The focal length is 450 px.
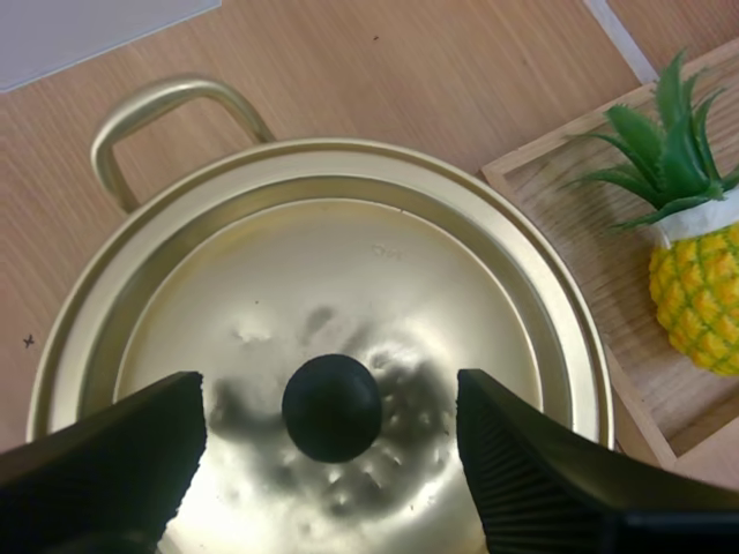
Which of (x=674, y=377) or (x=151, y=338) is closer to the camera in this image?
(x=151, y=338)

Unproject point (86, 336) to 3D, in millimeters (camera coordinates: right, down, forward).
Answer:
(-87, 18, 133)

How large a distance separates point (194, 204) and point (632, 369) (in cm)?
20.4

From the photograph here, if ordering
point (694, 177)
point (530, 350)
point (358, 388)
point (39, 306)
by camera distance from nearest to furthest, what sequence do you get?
point (358, 388)
point (530, 350)
point (694, 177)
point (39, 306)

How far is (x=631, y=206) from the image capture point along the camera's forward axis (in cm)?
22.8

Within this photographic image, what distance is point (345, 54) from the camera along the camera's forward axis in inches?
9.40

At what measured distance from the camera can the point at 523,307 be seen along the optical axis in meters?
0.148

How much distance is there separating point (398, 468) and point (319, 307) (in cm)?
5.3

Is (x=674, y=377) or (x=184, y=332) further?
(x=674, y=377)

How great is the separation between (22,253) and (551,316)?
229 millimetres

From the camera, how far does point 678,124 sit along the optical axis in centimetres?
17.3

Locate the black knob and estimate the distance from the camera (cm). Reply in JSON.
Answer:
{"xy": [331, 405], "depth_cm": 12.4}

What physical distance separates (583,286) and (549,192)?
50 mm

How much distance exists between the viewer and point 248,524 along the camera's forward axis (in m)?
0.127

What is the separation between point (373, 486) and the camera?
0.129m

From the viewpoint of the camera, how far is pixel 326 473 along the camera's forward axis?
12.8 centimetres

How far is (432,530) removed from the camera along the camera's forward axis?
130 millimetres

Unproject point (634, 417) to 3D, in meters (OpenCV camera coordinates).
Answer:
(0.111, 0.061, 0.192)
